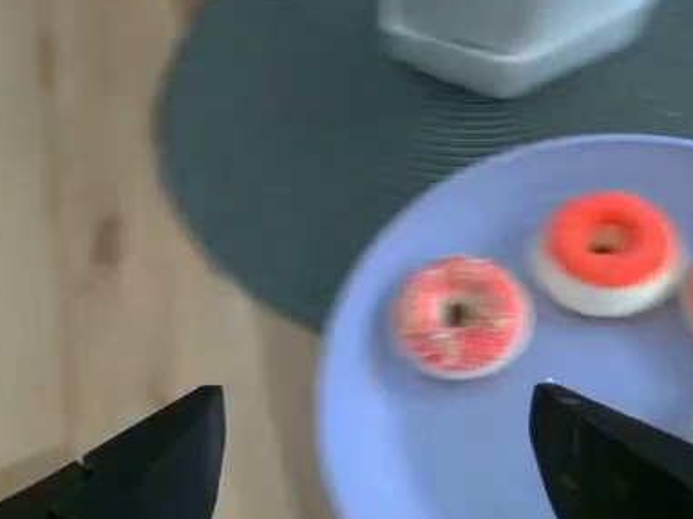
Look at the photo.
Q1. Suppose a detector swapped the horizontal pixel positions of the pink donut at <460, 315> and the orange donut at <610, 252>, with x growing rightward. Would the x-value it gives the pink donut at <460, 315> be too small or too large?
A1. too large

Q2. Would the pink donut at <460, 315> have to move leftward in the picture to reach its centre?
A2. yes

